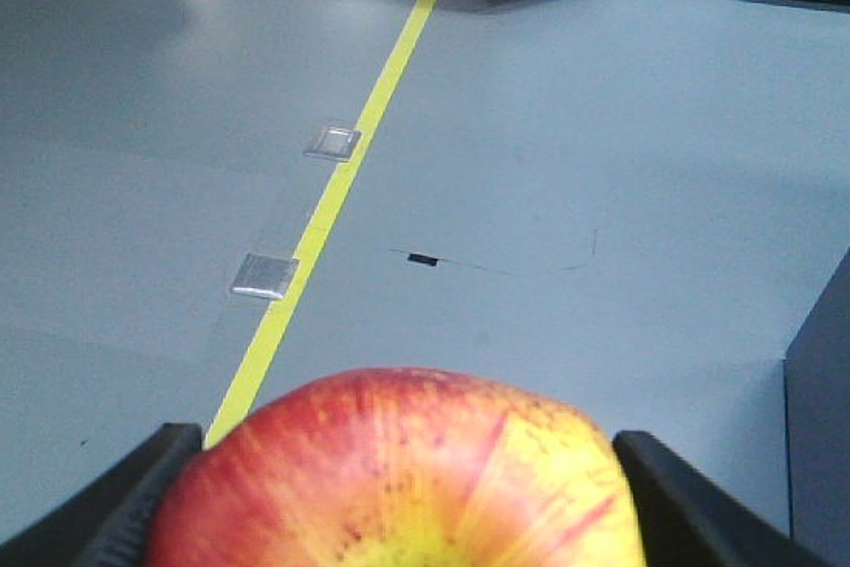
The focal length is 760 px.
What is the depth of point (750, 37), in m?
2.099
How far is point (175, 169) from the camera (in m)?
1.855
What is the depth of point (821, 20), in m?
2.134
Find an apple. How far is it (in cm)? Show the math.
Location: (400, 525)
Endpoints: (152, 528), (637, 528)
Span in pixels = 637 - 152 = 485 px
True span: about 6.4 cm
Distance from the camera = focal length * true span / span in pixels = 760 * 6.4 / 485 = 10.0 cm
